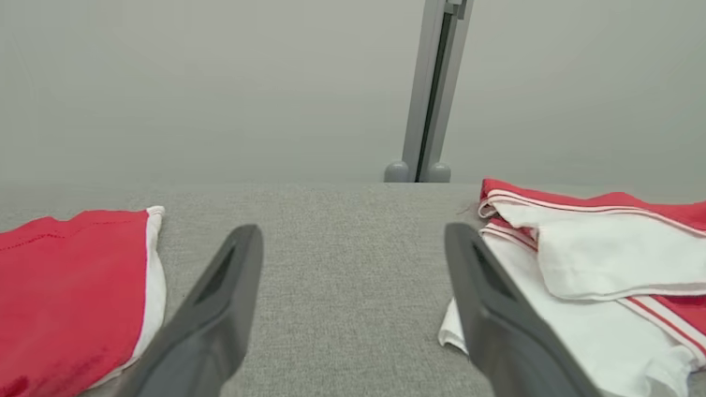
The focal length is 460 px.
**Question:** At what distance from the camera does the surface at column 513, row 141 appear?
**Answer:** 76.3 centimeters.

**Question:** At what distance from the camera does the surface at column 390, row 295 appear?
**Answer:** 27.3 centimeters.

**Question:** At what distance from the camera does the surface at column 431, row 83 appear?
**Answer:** 70.1 centimeters.

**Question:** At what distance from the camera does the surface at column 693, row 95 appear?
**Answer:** 74.9 centimeters.

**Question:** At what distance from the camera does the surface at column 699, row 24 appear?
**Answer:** 69.0 centimeters.

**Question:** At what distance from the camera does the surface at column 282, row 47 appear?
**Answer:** 64.4 centimeters.

